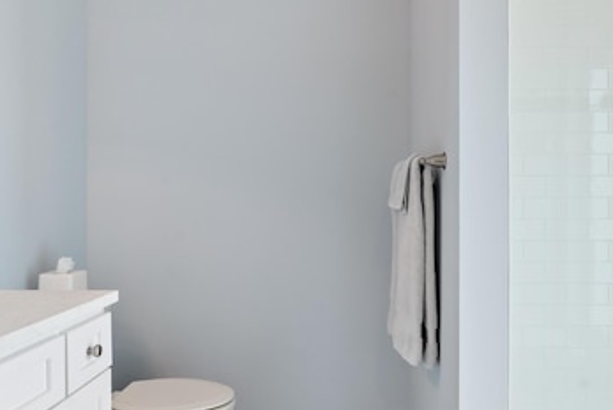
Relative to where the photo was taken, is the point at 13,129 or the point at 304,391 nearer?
the point at 13,129

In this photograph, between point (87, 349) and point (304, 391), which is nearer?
point (87, 349)

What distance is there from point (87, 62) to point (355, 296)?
149 cm

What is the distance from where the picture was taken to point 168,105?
2.58m

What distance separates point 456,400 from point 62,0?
6.70 feet

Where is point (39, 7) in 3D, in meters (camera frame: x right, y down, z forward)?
(-0.95, -0.71, 2.24)

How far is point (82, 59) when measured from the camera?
8.40 ft

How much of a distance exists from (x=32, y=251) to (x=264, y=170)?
91 cm

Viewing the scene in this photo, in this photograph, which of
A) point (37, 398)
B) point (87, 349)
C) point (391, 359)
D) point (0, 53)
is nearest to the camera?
point (37, 398)

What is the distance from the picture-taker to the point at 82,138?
257 centimetres

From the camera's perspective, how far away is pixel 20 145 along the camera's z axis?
212 centimetres

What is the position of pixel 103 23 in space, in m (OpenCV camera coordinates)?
(-0.85, -0.76, 2.59)

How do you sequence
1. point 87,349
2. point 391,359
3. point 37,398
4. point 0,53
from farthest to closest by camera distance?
point 391,359, point 0,53, point 87,349, point 37,398

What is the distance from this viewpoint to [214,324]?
8.47 feet

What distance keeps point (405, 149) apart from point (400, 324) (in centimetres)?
87

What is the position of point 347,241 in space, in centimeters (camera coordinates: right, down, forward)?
(17, 15, 254)

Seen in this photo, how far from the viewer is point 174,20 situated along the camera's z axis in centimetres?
257

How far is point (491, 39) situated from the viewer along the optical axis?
1.41 metres

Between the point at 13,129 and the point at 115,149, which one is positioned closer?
the point at 13,129

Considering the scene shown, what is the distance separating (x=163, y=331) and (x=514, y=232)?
1502 millimetres

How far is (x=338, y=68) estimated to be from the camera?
253 cm

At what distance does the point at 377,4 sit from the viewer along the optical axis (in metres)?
2.52

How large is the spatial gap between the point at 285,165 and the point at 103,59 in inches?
34.8
